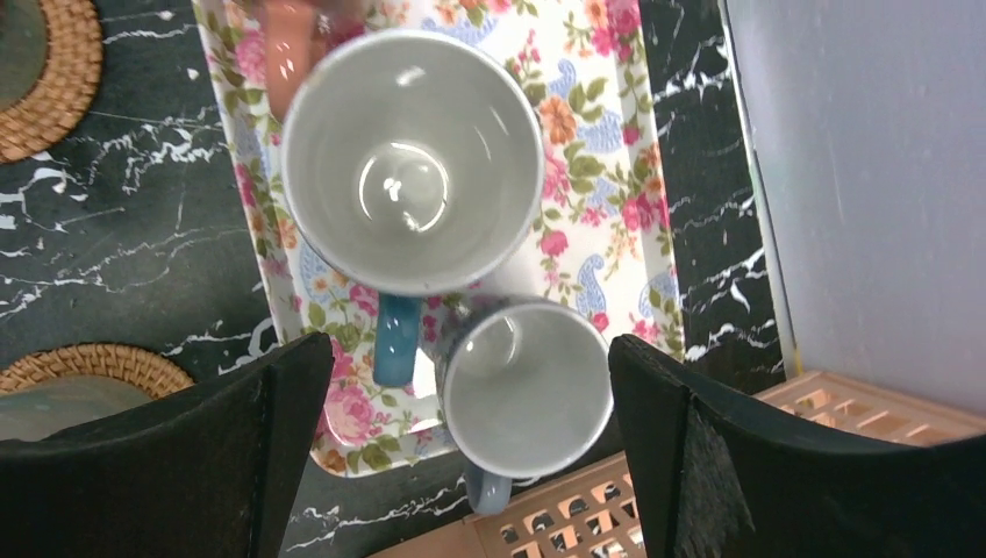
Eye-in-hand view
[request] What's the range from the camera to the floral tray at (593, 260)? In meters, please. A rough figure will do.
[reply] ~0.29 m
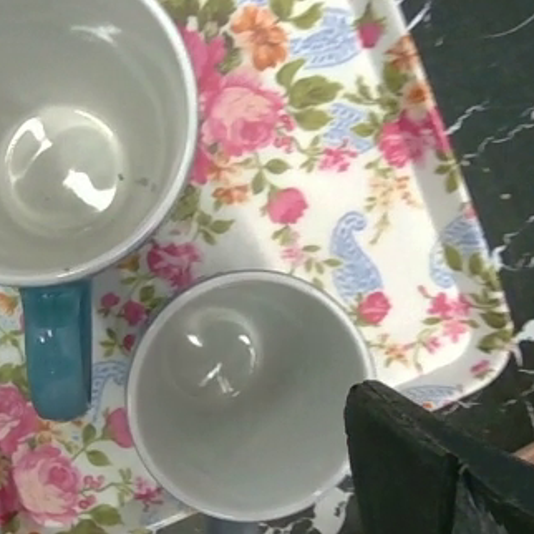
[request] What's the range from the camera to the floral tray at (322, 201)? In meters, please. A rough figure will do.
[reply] ~0.28 m
